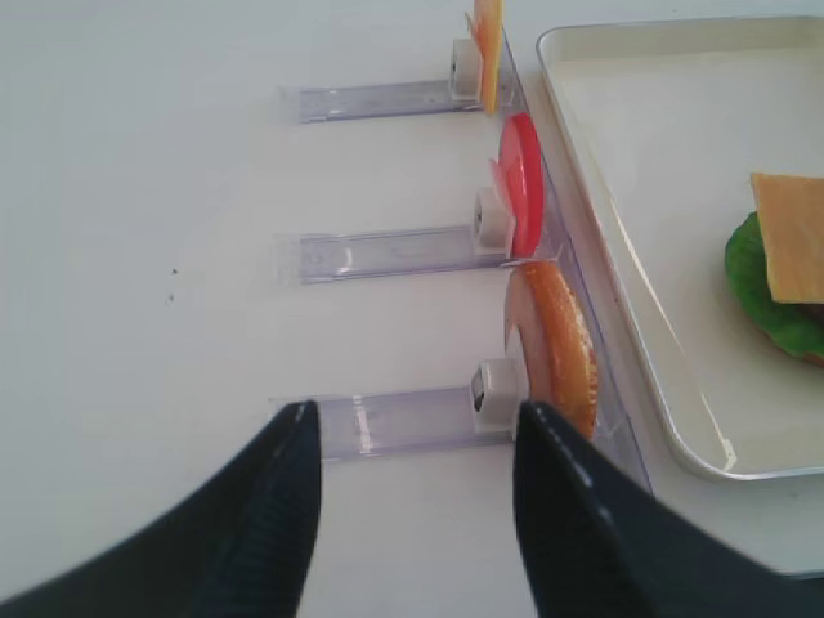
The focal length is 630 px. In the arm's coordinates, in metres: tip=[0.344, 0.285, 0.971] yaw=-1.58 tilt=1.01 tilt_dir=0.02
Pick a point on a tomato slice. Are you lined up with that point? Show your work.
Tomato slice: pixel (520, 198)
Going straight down, the gripper lands at: (434, 610)
Error right in the picture ~ 0.053 m
Error up in the picture ~ 0.191 m
Picture right, in the arm's axes = (cos(yaw), sin(yaw)) = (cos(-1.58), sin(-1.58)) = (-0.009, -1.000)
Picture up, in the arm's axes = (-sin(yaw), cos(yaw)) = (1.000, -0.009)
Move = error right * picture right + error up * picture up = 0.053 * (-0.009, -1.000) + 0.191 * (1.000, -0.009) = (0.191, -0.055) m
Target = tip + move = (0.344, 0.285) + (0.191, -0.055) = (0.535, 0.230) m
Distance to move = sqrt(0.191**2 + (-0.055)**2) = 0.199 m
Lined up (within 0.02 m)? 0.199 >= 0.02, so no
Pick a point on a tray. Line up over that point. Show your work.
Tray: pixel (670, 412)
Going straight down, the gripper lands at: (434, 610)
Error right in the picture ~ 0.119 m
Error up in the picture ~ 0.084 m
Picture right, in the arm's axes = (cos(yaw), sin(yaw)) = (cos(-1.58), sin(-1.58)) = (-0.009, -1.000)
Picture up, in the arm's axes = (-sin(yaw), cos(yaw)) = (1.000, -0.009)
Move = error right * picture right + error up * picture up = 0.119 * (-0.009, -1.000) + 0.084 * (1.000, -0.009) = (0.083, -0.120) m
Target = tip + move = (0.344, 0.285) + (0.083, -0.120) = (0.427, 0.165) m
Distance to move = sqrt(0.083**2 + (-0.120)**2) = 0.146 m
Lined up already (within 0.02 m)? 0.146 >= 0.02, so no
